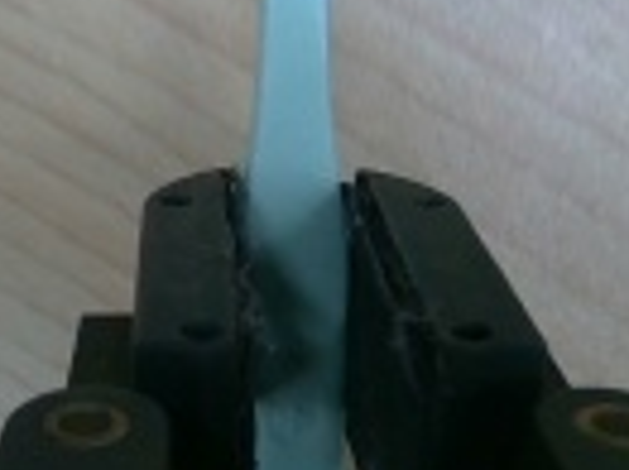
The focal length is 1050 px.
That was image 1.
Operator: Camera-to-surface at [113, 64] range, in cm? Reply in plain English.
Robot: Its depth is about 13.2 cm.
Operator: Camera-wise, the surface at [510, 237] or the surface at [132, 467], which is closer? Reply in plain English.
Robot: Closer: the surface at [132, 467]
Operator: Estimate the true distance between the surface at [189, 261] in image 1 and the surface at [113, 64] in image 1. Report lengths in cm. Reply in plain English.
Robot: Estimated: 5.3 cm.
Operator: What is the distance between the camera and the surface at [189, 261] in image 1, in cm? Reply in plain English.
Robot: Looks like 8.8 cm.
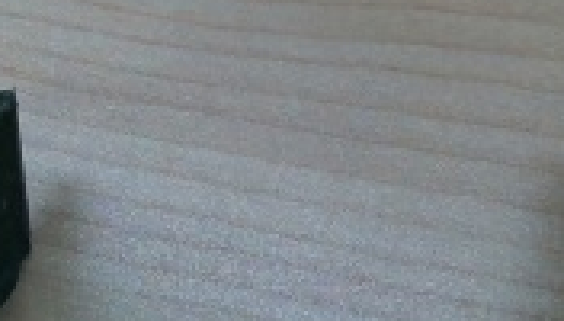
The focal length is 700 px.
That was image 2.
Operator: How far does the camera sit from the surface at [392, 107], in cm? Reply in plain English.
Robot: Somewhere near 11.2 cm.
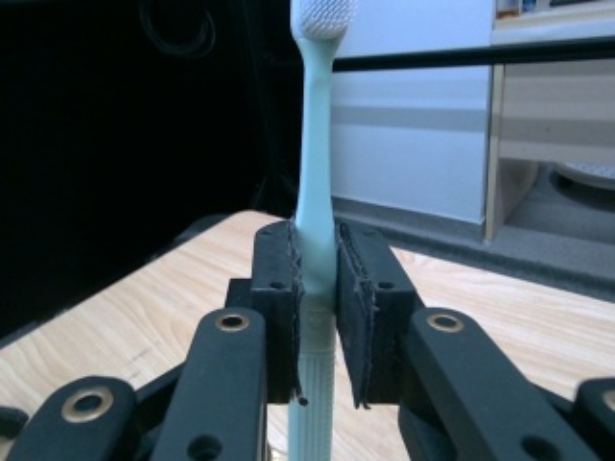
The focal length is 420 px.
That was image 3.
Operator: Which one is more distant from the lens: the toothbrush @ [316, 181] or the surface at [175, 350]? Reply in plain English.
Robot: That would be the surface at [175, 350].
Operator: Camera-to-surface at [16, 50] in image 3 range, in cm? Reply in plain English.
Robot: The depth is 99.7 cm.
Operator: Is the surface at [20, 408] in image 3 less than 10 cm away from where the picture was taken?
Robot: no
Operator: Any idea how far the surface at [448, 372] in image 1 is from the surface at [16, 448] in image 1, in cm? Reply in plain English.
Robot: Approximately 3.1 cm.
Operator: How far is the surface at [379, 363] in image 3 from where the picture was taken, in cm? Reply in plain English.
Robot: Somewhere near 8.0 cm.
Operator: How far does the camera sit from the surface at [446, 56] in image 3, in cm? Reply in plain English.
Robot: 108.9 cm from the camera.
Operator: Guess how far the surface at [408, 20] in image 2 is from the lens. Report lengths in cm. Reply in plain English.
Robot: I'd estimate 11.8 cm.
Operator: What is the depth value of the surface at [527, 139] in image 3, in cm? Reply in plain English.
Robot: Its depth is about 140.1 cm.
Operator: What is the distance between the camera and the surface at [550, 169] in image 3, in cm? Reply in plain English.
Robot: Roughly 212.4 cm.
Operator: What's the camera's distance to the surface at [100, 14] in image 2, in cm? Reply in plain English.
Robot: Roughly 11.6 cm.
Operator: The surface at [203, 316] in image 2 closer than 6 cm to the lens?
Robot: no
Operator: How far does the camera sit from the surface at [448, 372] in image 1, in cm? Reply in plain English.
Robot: Somewhere near 7.7 cm.
